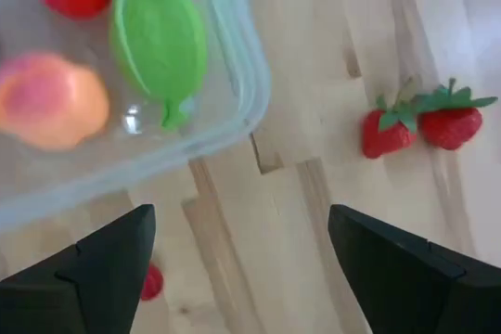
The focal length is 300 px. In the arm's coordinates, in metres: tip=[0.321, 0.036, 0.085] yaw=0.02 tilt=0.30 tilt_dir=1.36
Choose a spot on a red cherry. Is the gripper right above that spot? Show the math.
Red cherry: at (154, 278)
Going straight down, the gripper lands at: (228, 183)
Gap right in the image ~ -0.049 m
Gap up in the image ~ -0.061 m
Image right, in the arm's axes = (cos(yaw), sin(yaw)) = (cos(0.02), sin(0.02)) = (1.000, 0.020)
Image up, in the arm's axes = (-sin(yaw), cos(yaw)) = (-0.020, 1.000)
Move = gap right * image right + gap up * image up = -0.049 * (1.000, 0.020) + (-0.061) * (-0.020, 1.000) = (-0.048, -0.062) m
Goal = tip + move = (0.321, 0.036) + (-0.048, -0.062) = (0.273, -0.026) m
Distance to move = sqrt((-0.048)**2 + (-0.062)**2) = 0.078 m
Lined up (within 0.02 m)? 0.078 >= 0.02, so no
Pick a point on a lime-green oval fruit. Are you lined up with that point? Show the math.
Lime-green oval fruit: at (159, 36)
Going straight down, the gripper lands at: (228, 183)
Gap right in the image ~ -0.038 m
Gap up in the image ~ 0.079 m
Image right, in the arm's axes = (cos(yaw), sin(yaw)) = (cos(0.02), sin(0.02)) = (1.000, 0.020)
Image up, in the arm's axes = (-sin(yaw), cos(yaw)) = (-0.020, 1.000)
Move = gap right * image right + gap up * image up = -0.038 * (1.000, 0.020) + 0.079 * (-0.020, 1.000) = (-0.040, 0.078) m
Goal = tip + move = (0.321, 0.036) + (-0.040, 0.078) = (0.281, 0.114) m
Distance to move = sqrt((-0.040)**2 + 0.078**2) = 0.088 m
Lined up (within 0.02 m)? 0.088 >= 0.02, so no
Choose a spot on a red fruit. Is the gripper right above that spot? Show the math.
Red fruit: at (449, 126)
Going straight down, the gripper lands at: (228, 183)
Gap right in the image ~ 0.142 m
Gap up in the image ~ 0.038 m
Image right, in the arm's axes = (cos(yaw), sin(yaw)) = (cos(0.02), sin(0.02)) = (1.000, 0.020)
Image up, in the arm's axes = (-sin(yaw), cos(yaw)) = (-0.020, 1.000)
Move = gap right * image right + gap up * image up = 0.142 * (1.000, 0.020) + 0.038 * (-0.020, 1.000) = (0.141, 0.041) m
Goal = tip + move = (0.321, 0.036) + (0.141, 0.041) = (0.462, 0.077) m
Distance to move = sqrt(0.141**2 + 0.041**2) = 0.147 m
Lined up (within 0.02 m)? 0.147 >= 0.02, so no
